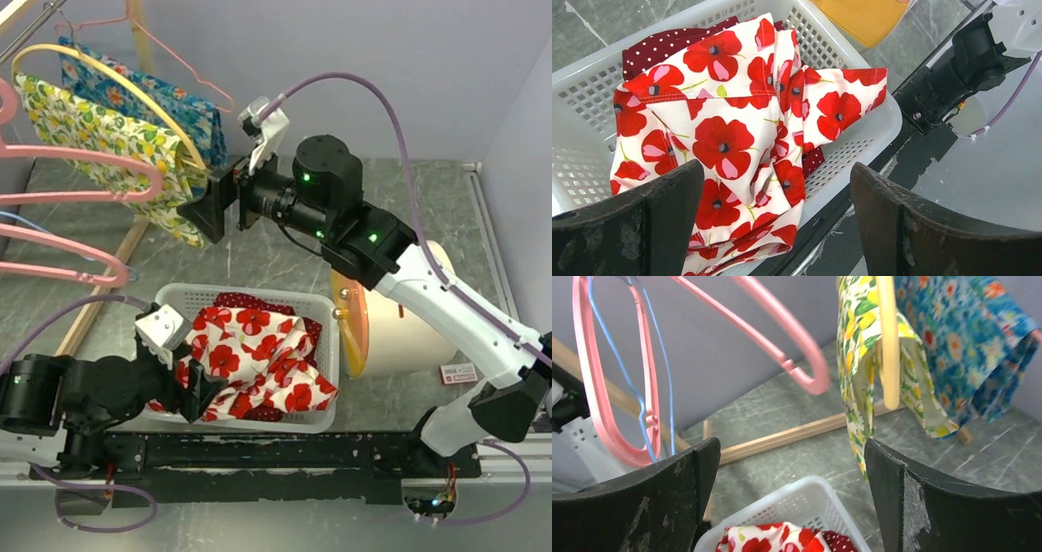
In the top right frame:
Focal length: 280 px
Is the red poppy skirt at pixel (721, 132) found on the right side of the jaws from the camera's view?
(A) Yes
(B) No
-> B
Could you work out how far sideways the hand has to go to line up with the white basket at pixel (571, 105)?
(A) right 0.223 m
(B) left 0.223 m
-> B
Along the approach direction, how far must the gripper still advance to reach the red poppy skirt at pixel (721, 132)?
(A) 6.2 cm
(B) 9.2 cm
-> B
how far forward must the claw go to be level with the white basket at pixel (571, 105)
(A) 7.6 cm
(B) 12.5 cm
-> B
